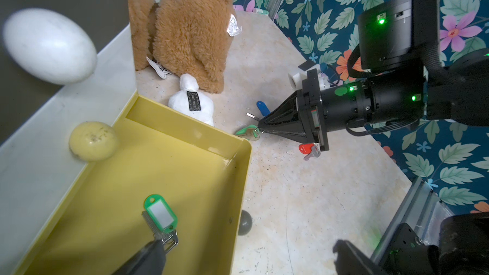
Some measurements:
Break down the path from the hand to the brown stuffed bear at (x=191, y=39) into its three gripper-frame parts. Give it in centimetres. A rough figure will do. Count right and down and forward as positive. -10, -10, 26
Break down the path from the hand to the small white plush toy into its three gripper-frame parts. Give it in centimetres. A rough figure will do. Positive means right and down and forward. -10, -2, 22
